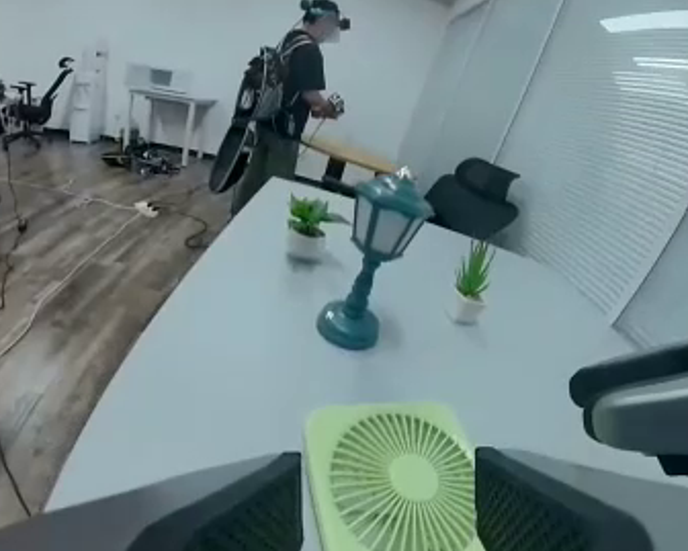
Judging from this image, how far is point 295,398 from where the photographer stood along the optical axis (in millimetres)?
259

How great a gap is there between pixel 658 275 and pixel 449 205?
940mm

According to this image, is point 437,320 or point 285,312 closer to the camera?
point 285,312

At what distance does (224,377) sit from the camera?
25.7 cm

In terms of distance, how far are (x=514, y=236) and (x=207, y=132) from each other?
357.7 cm

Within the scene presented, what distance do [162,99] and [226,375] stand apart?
391.1 centimetres

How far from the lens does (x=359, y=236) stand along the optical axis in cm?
30.1

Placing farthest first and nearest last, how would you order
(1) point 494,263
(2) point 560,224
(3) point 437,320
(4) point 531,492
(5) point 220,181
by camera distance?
(5) point 220,181 > (2) point 560,224 > (1) point 494,263 > (3) point 437,320 > (4) point 531,492

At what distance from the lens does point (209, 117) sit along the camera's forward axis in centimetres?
339.0

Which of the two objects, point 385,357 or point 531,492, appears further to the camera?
point 385,357

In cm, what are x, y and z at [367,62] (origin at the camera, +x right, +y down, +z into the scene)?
(20.9, -244.4, 321.8)

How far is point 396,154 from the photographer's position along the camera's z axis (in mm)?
3683

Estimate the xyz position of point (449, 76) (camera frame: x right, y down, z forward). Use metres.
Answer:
(0.931, -1.894, 2.572)

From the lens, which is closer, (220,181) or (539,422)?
(539,422)

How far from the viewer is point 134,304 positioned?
1.299 metres

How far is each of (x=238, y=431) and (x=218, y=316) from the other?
0.461ft

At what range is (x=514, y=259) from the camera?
948 mm

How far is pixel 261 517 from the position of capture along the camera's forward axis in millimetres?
62

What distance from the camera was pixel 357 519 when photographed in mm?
150

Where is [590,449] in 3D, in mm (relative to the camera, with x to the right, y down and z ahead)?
(293, 207, 266)

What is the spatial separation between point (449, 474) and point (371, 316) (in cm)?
20.6

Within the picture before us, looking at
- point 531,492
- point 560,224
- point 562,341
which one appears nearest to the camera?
point 531,492

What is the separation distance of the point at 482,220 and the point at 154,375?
130.9 cm
